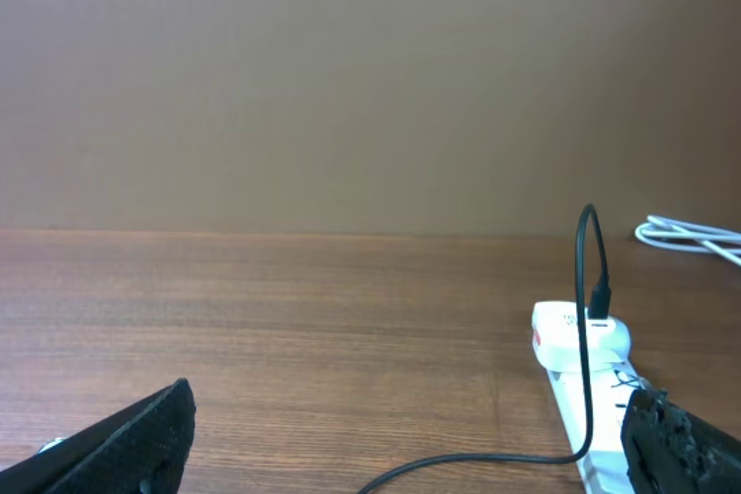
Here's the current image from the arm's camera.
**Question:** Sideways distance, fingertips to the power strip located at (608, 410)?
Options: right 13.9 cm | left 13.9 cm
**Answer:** right 13.9 cm

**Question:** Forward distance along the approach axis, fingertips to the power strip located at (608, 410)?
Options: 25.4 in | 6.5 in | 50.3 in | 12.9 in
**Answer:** 6.5 in

